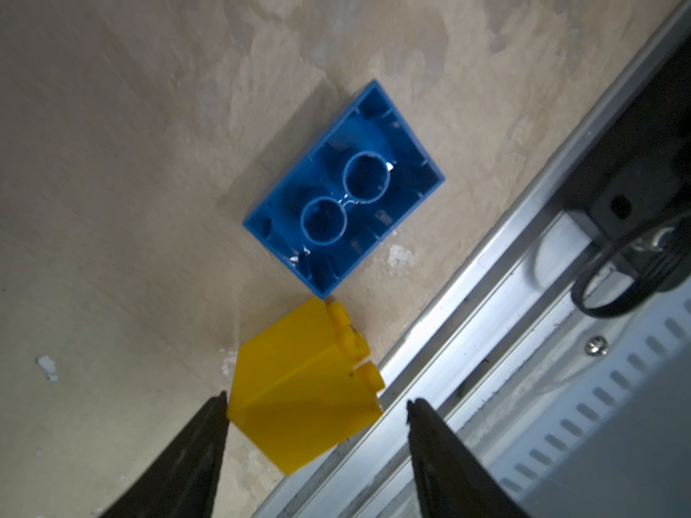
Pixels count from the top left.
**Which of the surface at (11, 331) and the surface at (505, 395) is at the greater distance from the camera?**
the surface at (505, 395)

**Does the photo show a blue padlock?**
nope

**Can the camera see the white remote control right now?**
nope

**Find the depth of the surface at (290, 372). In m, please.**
0.084 metres

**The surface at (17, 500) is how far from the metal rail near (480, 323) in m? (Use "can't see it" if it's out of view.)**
0.207 metres

